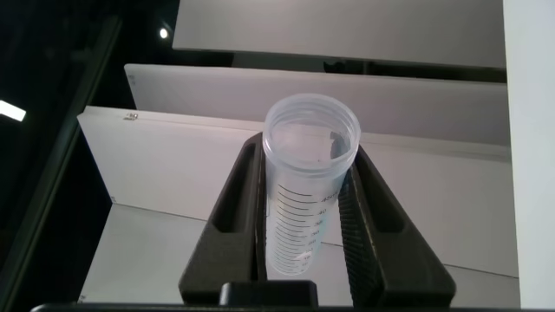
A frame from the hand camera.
Who is nearer to the camera, the spot at x=54, y=101 or the spot at x=536, y=249? -> The spot at x=536, y=249
Depth estimate for the spot at x=140, y=269, please. (in feet) -> ~3.6 feet
Tell me the distance between the camera and the spot at x=369, y=153. (in feet) -> ~2.5 feet
Who's farther from the camera here, the spot at x=268, y=64 or the spot at x=68, y=125? -> The spot at x=68, y=125
Estimate depth: the spot at x=434, y=40. (in feet) -> ~4.2 feet
